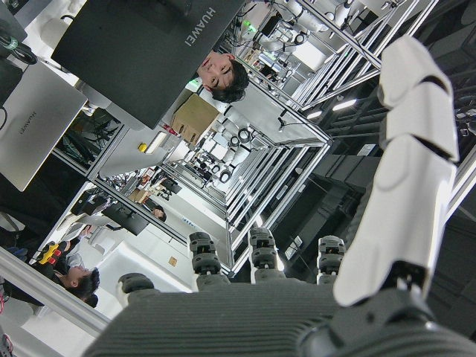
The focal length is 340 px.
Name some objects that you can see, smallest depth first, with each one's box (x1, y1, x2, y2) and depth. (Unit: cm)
black Huawei monitor: [52, 0, 245, 129]; 82.7 cm
silver Huawei laptop: [0, 62, 87, 191]; 94.3 cm

